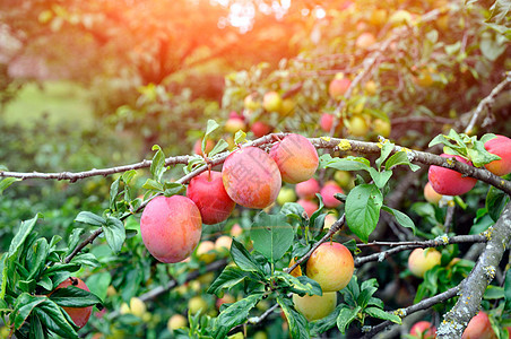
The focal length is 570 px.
At what distance from the camera does the unripe plum at (171, 227) appear?
Maybe 388 mm.
Estimate depth: point (176, 209).
Maybe 390 mm.
What is the depth value of the green leaf at (363, 210)?
Approximately 398 mm.
the camera and point (104, 224) less than 700 mm apart? True or false?
true
Quick one: depth of point (273, 146)?
Around 416 mm.
Along the viewing direction, how far away is point (266, 226)?
423 mm, roughly.
